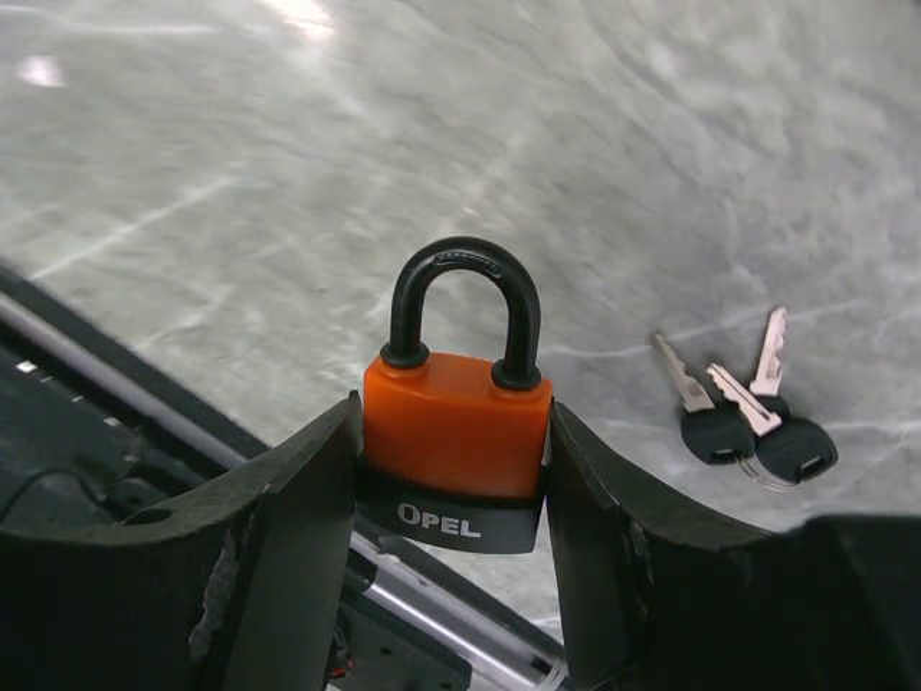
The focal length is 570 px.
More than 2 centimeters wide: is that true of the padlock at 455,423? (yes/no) yes
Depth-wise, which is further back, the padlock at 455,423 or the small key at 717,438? That's the small key.
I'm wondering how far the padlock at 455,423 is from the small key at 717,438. approx 11.1 centimeters
